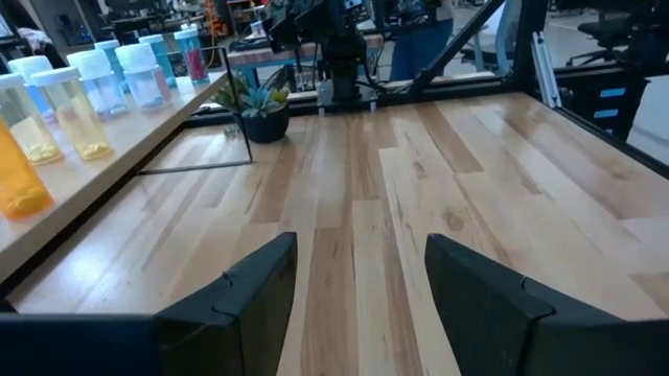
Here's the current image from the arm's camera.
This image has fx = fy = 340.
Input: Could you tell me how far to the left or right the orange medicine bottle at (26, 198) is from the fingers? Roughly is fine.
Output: Approximately 18 cm to the left.
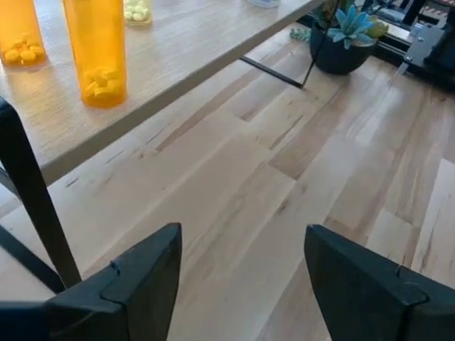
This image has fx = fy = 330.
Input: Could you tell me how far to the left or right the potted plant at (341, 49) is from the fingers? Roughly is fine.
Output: Approximately 16 cm to the right.
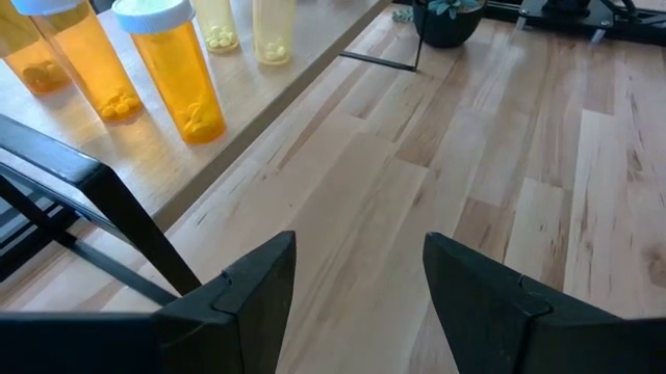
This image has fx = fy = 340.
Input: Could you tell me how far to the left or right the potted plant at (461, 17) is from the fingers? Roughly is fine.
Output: Approximately 16 cm to the right.
